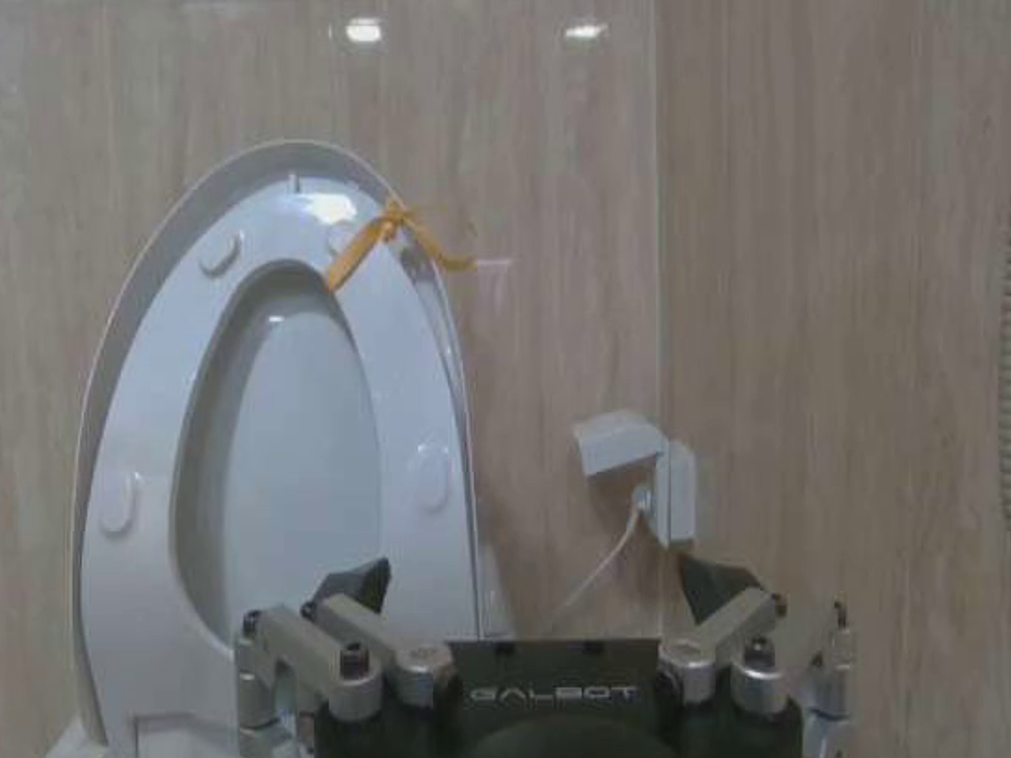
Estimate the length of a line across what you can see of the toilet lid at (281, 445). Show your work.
True size ~ 36.6 cm
Endpoints: (78, 460), (466, 432)
Apparent size = sqrt((466 - 78)**2 + (460 - 432)**2) = 389 px
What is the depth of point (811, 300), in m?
0.531
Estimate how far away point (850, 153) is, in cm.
47.7
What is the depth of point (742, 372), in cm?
66.8
